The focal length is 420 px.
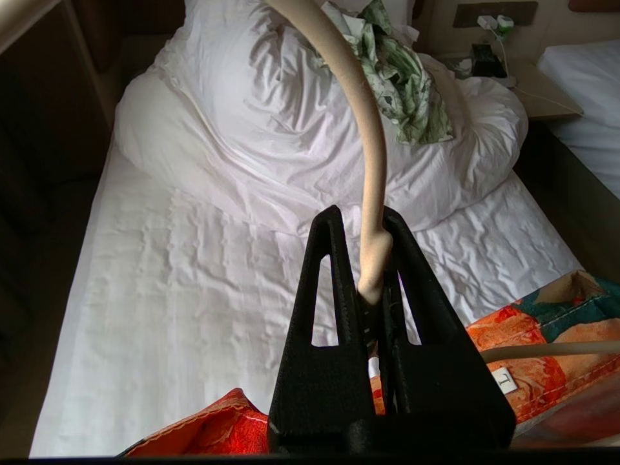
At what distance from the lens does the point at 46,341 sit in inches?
58.63

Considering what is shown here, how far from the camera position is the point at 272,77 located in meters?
0.86

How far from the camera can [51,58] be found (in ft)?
5.21

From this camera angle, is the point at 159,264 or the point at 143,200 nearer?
the point at 159,264

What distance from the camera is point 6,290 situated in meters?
1.49

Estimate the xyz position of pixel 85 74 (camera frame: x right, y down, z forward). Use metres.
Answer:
(-0.679, -0.478, 1.272)

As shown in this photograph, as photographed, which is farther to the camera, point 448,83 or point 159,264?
point 448,83

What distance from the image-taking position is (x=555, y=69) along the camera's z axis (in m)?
1.81

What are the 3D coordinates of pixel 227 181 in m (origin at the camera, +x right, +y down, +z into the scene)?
(-0.207, -0.126, 1.043)

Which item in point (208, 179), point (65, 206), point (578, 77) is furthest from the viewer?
point (65, 206)

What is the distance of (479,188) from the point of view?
1075mm

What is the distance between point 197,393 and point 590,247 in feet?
5.79

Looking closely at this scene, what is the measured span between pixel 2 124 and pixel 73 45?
0.66 metres

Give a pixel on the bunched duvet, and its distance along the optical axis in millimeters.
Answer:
[293, 117], 893 millimeters

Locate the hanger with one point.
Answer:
(367, 161)

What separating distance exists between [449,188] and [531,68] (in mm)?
1292

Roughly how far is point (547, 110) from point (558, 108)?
4.8 cm

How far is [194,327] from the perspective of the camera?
0.87 m

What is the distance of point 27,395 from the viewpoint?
1.37m
